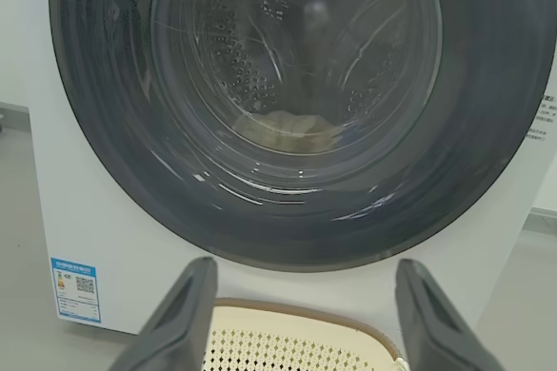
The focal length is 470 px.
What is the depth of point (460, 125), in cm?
45.1
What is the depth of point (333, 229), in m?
0.51
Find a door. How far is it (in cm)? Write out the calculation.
Position in the image: (495, 63)
Edges: (60, 72), (549, 72)
Size in pixels = 549 - 60 = 489 px
Physical size ≈ 46.4 cm
Depth = focal length * physical size / size in pixels = 470 * 46.4 / 489 = 44.6 cm
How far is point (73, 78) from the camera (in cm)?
45.8
